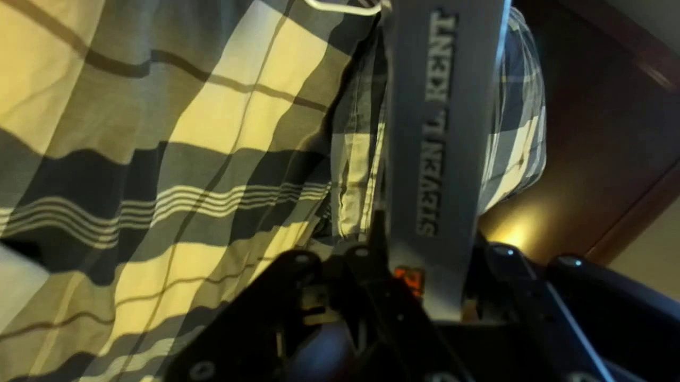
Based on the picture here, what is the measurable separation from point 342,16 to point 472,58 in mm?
386

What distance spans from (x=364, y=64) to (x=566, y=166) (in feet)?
3.021

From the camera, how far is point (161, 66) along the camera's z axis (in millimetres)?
302

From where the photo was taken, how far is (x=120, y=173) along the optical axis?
1.071ft

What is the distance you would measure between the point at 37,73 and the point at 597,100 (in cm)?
125.4

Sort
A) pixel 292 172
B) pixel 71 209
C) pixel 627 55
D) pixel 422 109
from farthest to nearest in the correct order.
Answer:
pixel 627 55
pixel 292 172
pixel 71 209
pixel 422 109

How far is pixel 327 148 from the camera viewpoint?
62.8 centimetres

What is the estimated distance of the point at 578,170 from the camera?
116.5 centimetres

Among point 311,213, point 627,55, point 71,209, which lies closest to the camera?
point 71,209

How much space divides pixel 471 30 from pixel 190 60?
0.288m

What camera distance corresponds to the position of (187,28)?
0.300m

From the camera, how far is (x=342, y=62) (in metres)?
0.500

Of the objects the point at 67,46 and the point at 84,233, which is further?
the point at 84,233

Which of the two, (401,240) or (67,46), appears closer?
(401,240)

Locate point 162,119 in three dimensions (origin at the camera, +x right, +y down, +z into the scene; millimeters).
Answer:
(-155, -64, 335)

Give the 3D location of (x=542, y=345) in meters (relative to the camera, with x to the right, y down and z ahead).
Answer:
(0.039, 0.030, 0.077)

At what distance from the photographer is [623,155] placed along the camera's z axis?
3.671ft

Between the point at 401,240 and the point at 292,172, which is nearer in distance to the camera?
the point at 401,240

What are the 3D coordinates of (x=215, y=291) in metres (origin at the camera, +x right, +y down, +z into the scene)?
(-0.205, 0.158, 0.626)

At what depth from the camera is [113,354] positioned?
46.9 centimetres

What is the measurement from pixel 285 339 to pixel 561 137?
4.119 feet

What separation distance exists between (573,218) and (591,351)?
1.326 metres

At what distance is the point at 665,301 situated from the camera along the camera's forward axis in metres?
0.101
